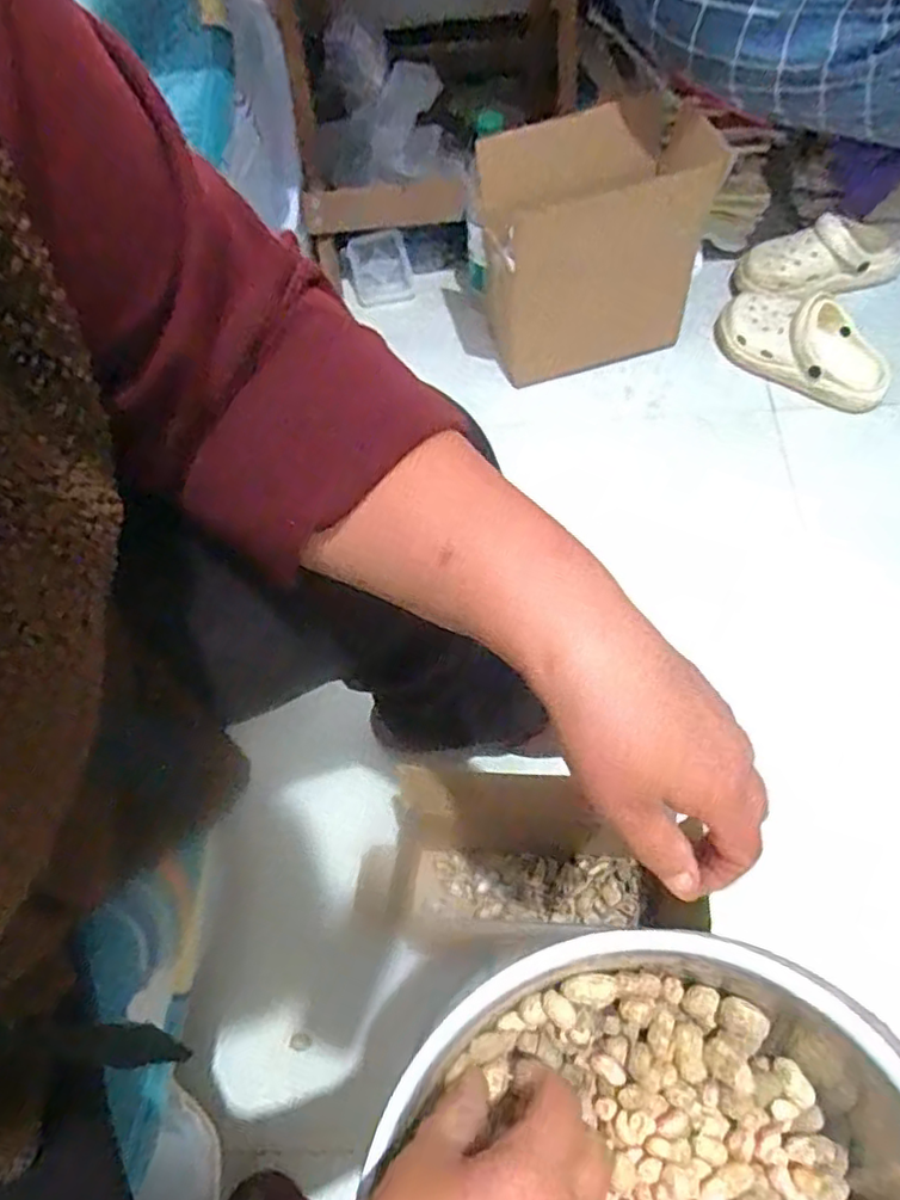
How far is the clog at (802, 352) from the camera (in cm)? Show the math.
Opposite edges: (722, 309), (890, 380)
Real span ≈ 22.5 cm
Span in the image = √((890 - 722)² + (380 - 309)²) = 182 px
Focal length ≈ 730 px
Distance from the camera = focal length · real span / span in the image = 730 · 22.5 / 182 = 90.2 cm
